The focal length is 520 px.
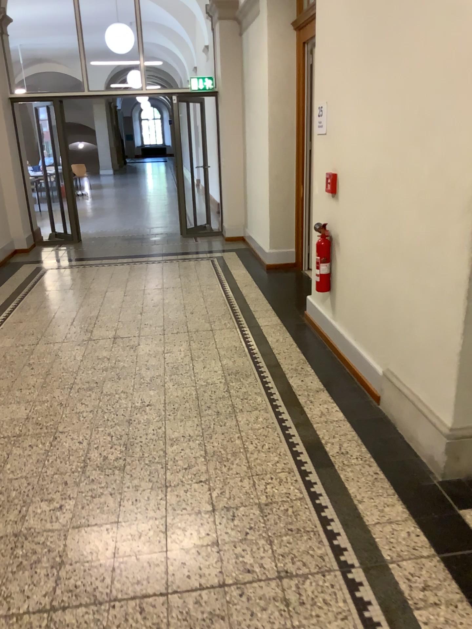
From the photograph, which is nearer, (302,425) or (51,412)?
(302,425)

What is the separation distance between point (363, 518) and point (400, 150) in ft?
5.70

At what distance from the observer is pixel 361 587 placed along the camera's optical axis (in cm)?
182

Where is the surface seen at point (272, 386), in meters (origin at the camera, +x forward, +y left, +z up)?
(3.36, -0.24, -0.50)

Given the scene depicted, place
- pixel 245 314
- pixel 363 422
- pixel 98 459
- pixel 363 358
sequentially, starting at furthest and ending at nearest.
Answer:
pixel 245 314, pixel 363 358, pixel 363 422, pixel 98 459

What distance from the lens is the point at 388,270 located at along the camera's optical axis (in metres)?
2.86

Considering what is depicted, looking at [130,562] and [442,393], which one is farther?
[442,393]

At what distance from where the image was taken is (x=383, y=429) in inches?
110

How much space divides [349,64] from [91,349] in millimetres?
2684

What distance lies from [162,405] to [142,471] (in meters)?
0.66

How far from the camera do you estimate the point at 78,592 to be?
6.06ft

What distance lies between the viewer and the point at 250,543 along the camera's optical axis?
205cm

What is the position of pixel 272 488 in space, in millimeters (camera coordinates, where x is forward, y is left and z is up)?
(2359, -171, -821)

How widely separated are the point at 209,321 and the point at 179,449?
1.91 meters

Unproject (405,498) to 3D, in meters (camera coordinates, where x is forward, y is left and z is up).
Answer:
(2.24, -0.73, -0.82)

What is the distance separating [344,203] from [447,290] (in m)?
1.42

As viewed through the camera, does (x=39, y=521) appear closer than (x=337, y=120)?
Yes

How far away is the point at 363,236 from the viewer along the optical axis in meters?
3.18

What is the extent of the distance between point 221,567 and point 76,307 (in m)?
3.46

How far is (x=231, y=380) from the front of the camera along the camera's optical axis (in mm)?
3447

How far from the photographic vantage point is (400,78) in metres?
2.51

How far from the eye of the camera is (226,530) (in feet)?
6.95

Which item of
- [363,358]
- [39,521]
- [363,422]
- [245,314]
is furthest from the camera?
[245,314]
